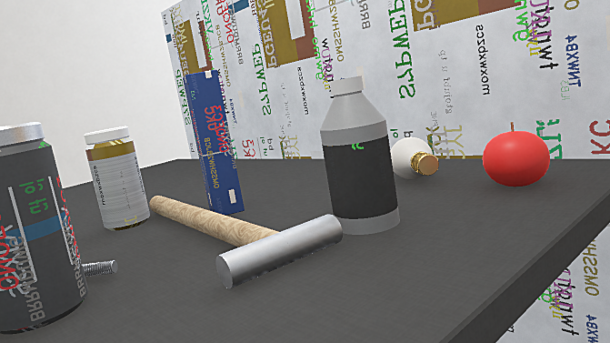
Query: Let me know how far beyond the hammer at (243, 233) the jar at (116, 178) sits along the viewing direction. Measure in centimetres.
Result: 15.3 centimeters.
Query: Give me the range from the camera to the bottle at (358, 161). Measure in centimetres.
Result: About 40.4 centimeters from the camera.
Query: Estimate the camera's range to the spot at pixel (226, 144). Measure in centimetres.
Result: Roughly 55.4 centimeters from the viewpoint.
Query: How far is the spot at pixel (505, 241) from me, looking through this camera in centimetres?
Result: That's 35.5 centimeters.
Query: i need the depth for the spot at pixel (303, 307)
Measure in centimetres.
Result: 29.8 centimeters, roughly.
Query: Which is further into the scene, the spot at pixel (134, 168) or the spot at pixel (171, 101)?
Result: The spot at pixel (171, 101), by depth.
